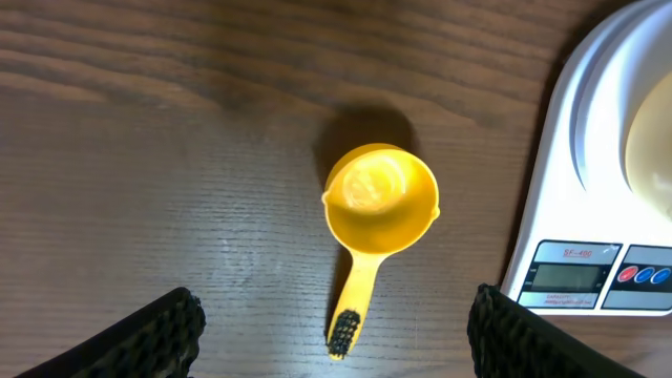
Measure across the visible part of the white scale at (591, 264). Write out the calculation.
Physical size ~ 19.5 cm
Edge pixels: (586, 38), (586, 314)
Size in pixels = 314 - 38 = 276 px
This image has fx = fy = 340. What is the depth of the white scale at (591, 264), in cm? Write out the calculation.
Depth = focal length * physical size / size in pixels = 340 * 19.5 / 276 = 24.0 cm
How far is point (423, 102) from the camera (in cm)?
21.3
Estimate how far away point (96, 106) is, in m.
0.18
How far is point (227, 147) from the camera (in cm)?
19.9
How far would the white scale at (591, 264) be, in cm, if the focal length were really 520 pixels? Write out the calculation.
Depth = focal length * physical size / size in pixels = 520 * 19.5 / 276 = 36.7 cm
